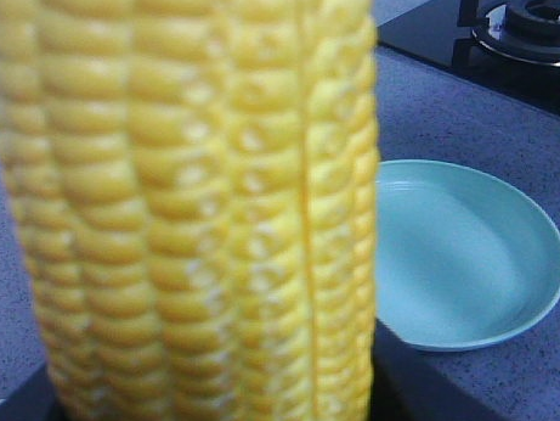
Please tell me the depth of the black gas hob near 555,24 as seen from the camera.
(A) 695 mm
(B) 378 mm
-> A
Which lies at the greater depth: the green plate near 470,256 or the spot at pixel 157,275?
(A) the spot at pixel 157,275
(B) the green plate near 470,256
-> B
Given 200 mm, is the spot at pixel 463,341 nearer the camera than that?
(A) Yes
(B) No
-> B
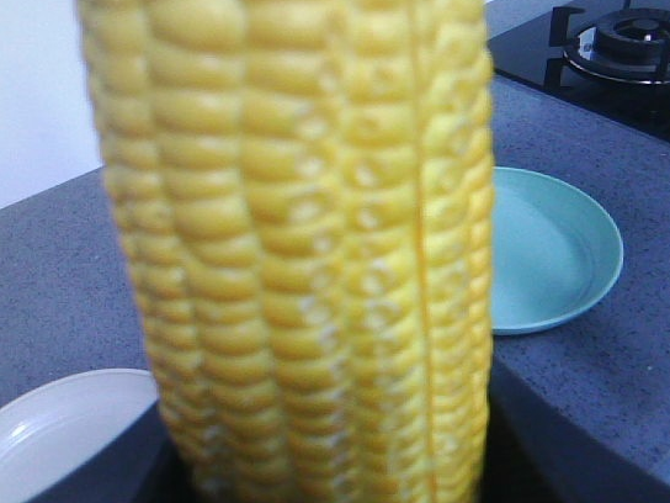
Please tell me the depth of the black gas hob near 649,40 as seen from the camera.
(A) 413 mm
(B) 708 mm
(C) 241 mm
-> B
Which lies at the greater depth: the spot at pixel 67,72 or the spot at pixel 56,458?
(A) the spot at pixel 56,458
(B) the spot at pixel 67,72
-> B
Given 790 mm, is the spot at pixel 596,428 nearer the camera than that?
(A) Yes
(B) No
-> A
